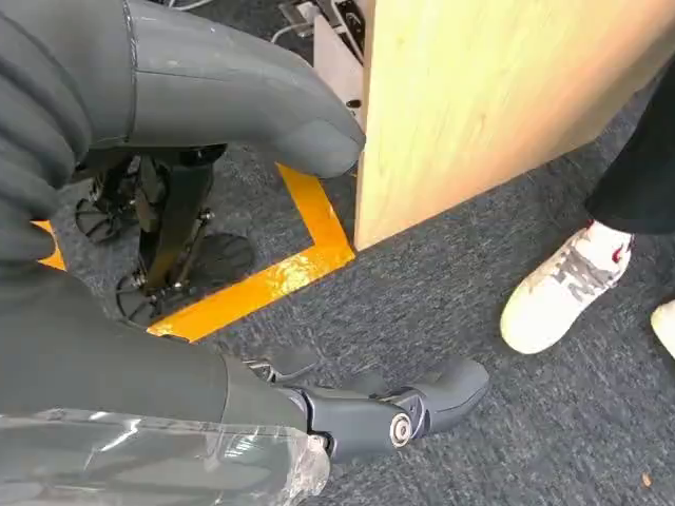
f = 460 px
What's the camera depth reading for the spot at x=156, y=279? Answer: ~71.7 cm
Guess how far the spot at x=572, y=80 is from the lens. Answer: ~64.9 cm
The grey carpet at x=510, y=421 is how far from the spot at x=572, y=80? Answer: ~55.0 cm
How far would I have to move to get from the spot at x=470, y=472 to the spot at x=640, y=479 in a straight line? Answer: ~29.4 cm
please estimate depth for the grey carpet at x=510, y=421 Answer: ~74.7 cm
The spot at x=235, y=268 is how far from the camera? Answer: ~82.3 cm
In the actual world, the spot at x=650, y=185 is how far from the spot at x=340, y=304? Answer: ~52.3 cm
